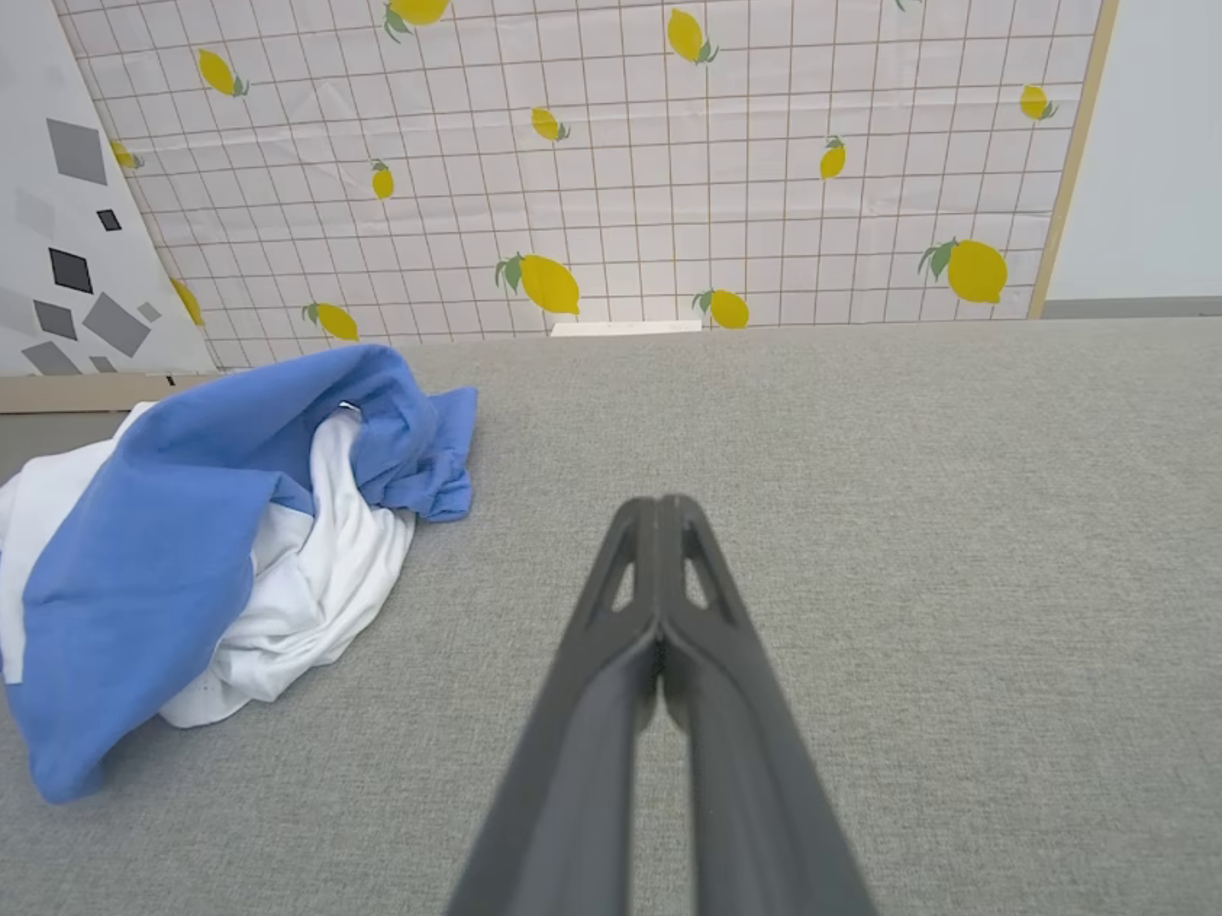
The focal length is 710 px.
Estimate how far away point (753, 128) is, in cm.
87.3
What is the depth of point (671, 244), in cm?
96.7
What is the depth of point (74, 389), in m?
1.189
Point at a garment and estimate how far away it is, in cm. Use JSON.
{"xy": [134, 547], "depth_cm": 23.4}
